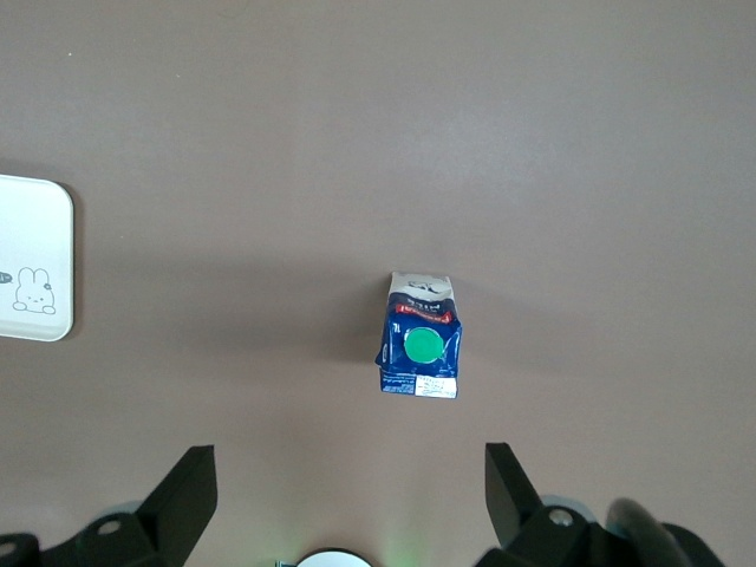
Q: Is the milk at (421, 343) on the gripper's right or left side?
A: Right.
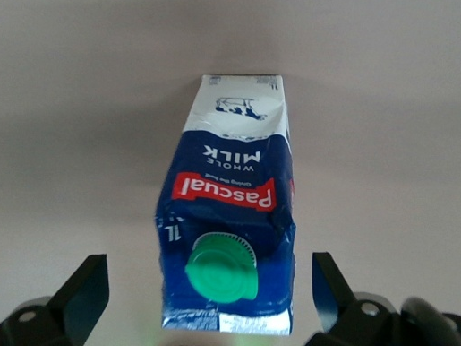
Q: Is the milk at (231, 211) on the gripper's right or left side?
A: Right.
